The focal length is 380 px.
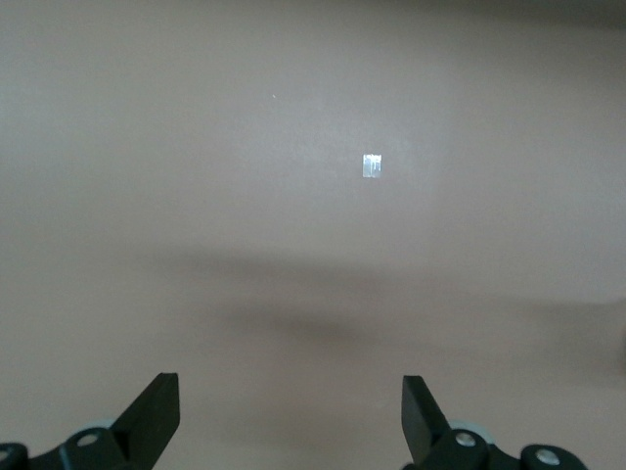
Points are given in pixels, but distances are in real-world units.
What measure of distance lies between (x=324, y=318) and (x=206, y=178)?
260mm

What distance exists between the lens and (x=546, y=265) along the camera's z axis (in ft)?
1.775

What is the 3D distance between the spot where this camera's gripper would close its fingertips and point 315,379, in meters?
0.429

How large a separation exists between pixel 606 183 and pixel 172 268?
624 millimetres

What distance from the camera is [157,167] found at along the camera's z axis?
1.720 feet

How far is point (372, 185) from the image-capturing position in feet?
1.725

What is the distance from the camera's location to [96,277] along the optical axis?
0.548m

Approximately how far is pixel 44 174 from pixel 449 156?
1.851ft

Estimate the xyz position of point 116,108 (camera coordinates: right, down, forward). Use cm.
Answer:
(-27.1, -17.8, 51.2)

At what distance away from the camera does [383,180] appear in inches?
20.66

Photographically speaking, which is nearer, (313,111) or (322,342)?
(313,111)

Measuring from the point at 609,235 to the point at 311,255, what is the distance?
0.425 meters

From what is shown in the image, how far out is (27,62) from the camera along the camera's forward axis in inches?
19.86

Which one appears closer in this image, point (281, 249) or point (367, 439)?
point (281, 249)

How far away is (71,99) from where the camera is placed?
511mm

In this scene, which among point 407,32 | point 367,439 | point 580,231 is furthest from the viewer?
point 367,439

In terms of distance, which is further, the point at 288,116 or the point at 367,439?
the point at 367,439

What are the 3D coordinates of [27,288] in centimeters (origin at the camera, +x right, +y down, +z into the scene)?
(-42.3, 7.2, 55.1)

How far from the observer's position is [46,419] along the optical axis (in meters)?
0.579

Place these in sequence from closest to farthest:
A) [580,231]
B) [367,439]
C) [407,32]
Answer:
[407,32]
[580,231]
[367,439]

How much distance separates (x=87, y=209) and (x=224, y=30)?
311mm

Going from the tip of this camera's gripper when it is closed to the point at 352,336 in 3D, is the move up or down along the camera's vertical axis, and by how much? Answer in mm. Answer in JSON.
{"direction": "down", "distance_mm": 80}

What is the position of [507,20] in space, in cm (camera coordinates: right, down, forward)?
(25.1, -28.8, 49.3)

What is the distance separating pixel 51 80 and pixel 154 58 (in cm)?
14.4

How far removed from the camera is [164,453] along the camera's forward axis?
58.3 centimetres

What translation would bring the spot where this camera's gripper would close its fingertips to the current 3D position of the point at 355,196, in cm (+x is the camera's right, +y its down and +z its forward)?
(6.5, -12.2, 36.4)

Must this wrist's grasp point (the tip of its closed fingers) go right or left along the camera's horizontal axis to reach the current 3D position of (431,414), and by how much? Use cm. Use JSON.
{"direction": "right", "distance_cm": 4.7}
